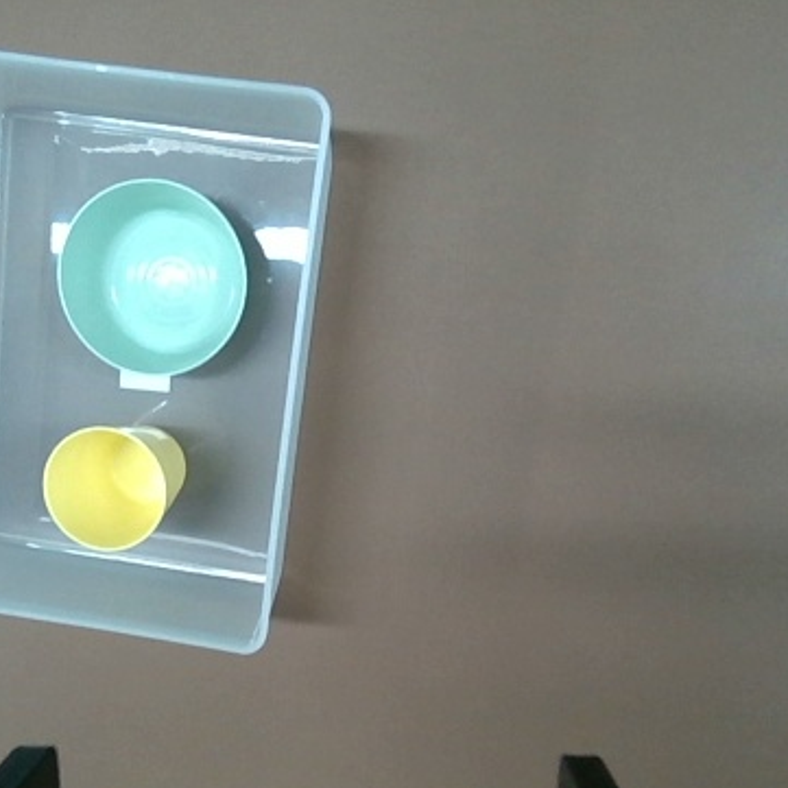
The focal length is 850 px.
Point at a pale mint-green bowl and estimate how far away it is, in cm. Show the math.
Pixel: (151, 265)
Opposite edges: (151, 180), (151, 374)
Size in the image = 374 − 180 = 194 px
True size ≈ 12.4 cm
Depth = focal length × true size / size in the image = 850 × 12.4 / 194 = 54.3 cm
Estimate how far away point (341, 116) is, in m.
0.542
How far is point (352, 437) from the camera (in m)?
0.580
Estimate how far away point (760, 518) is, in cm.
56.8
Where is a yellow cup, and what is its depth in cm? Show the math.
Pixel: (112, 481)
Opposite edges: (44, 488), (177, 488)
Size in the image = 177 − 44 = 133 px
True size ≈ 8.1 cm
Depth = focal length × true size / size in the image = 850 × 8.1 / 133 = 51.8 cm
